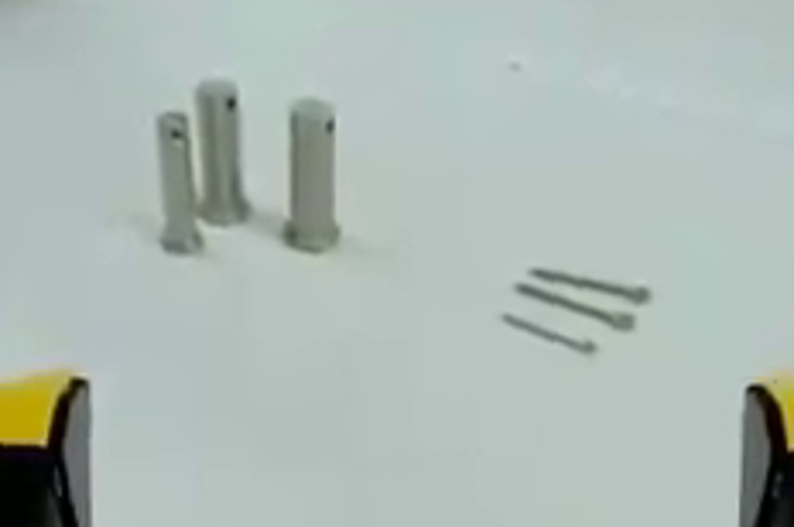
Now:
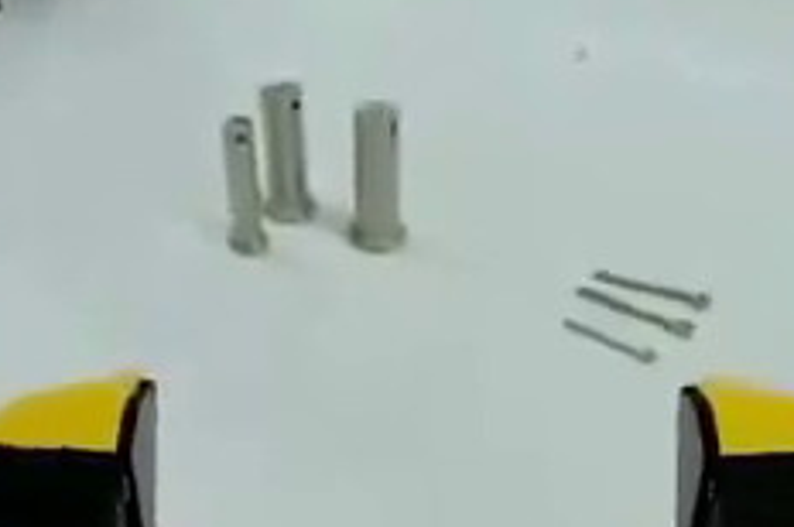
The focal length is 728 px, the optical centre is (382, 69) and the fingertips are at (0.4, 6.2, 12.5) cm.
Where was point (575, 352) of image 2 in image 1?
[513, 346]
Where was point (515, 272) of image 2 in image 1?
[449, 270]
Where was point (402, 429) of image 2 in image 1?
[340, 423]
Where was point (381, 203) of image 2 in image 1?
[316, 204]
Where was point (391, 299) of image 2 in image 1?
[325, 296]
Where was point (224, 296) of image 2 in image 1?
[156, 294]
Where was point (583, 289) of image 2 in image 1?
[521, 285]
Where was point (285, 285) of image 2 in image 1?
[219, 283]
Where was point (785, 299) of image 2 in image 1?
[722, 294]
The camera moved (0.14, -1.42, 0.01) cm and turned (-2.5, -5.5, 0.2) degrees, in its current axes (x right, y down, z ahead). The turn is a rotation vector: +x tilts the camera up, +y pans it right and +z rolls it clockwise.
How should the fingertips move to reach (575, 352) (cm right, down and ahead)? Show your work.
Match in image 1: (513, 346)
Lens distortion: too large to triangulate
Depth by eye ≈ 25.6 cm
Right of the camera ≈ 7.4 cm
Down from the camera ≈ 10.8 cm
Offset = (right, down, depth) - fingertips = (7.4, 10.8, 25.6) - (0.4, 6.2, 12.5) = (7.0, 4.6, 13.1) cm
Between the fingers? no
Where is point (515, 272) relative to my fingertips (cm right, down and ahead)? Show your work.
Match in image 1: (449, 270)
Lens distortion: small
With the camera's turn undone = (449, 270) rotated by (2.5, 5.5, -0.2) degrees = (520, 238)
Disparity in y = 238 - 272 = -34 px
Pixels from centre = 238 - 69 = 169 px
Depth = (focal length * move down - pixels from centre * move ahead) / disparity = (728 * (-1.42) - 169 * 0.01) / (-34) = (-1033.76 - 1.69) / (-34) = -1035.45 / (-34) = 30.5 cm
Right of the camera ≈ 5.7 cm
Down from the camera ≈ 8.9 cm
Offset = (right, down, depth) - fingertips = (5.7, 8.9, 30.5) - (0.4, 6.2, 12.5) = (5.3, 2.7, 18.0) cm
Between the fingers? no
